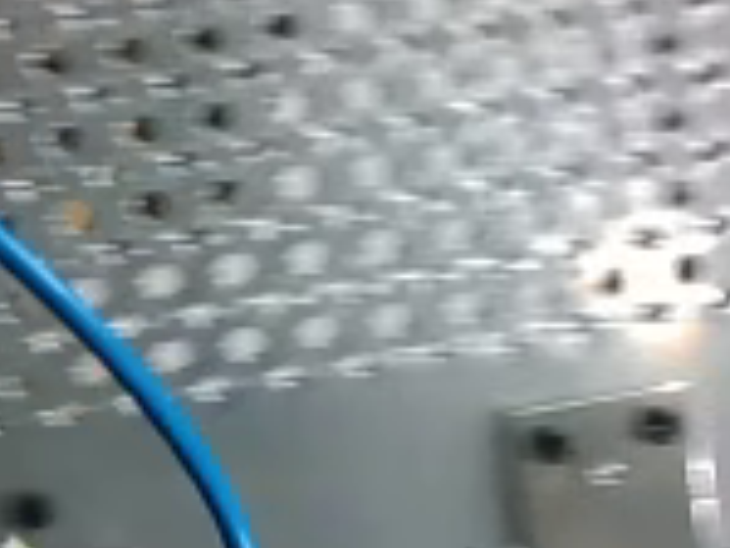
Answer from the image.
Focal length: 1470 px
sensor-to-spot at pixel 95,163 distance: 38.5 cm
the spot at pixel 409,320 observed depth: 39.5 cm
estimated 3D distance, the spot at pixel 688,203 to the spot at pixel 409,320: 8.1 cm
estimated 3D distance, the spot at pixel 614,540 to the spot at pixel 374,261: 10.0 cm
